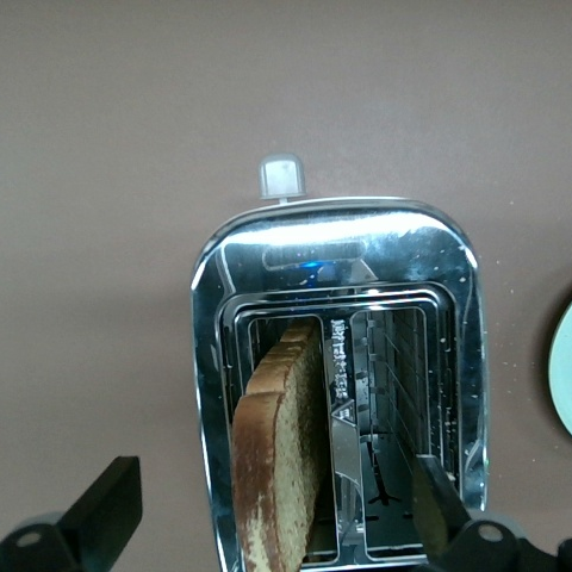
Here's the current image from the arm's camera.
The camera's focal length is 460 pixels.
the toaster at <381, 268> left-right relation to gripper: Right.
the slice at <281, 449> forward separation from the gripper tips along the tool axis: 47 mm.
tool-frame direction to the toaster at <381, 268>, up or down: Up.
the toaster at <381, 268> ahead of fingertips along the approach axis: 70 mm.
